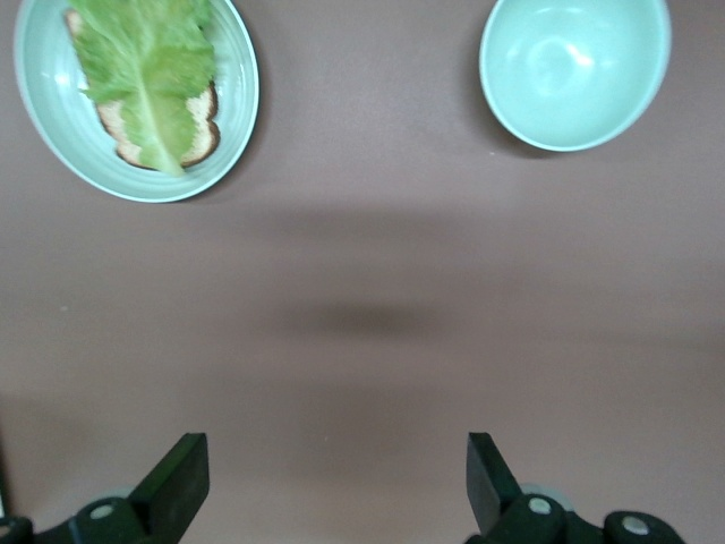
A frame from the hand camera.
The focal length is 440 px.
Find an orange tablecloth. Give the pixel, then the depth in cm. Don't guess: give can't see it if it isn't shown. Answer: can't see it
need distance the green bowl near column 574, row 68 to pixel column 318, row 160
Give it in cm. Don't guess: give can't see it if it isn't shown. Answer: 22.7 centimetres
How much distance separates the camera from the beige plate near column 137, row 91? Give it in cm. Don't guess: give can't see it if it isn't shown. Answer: can't see it
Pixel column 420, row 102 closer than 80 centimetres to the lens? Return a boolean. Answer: true
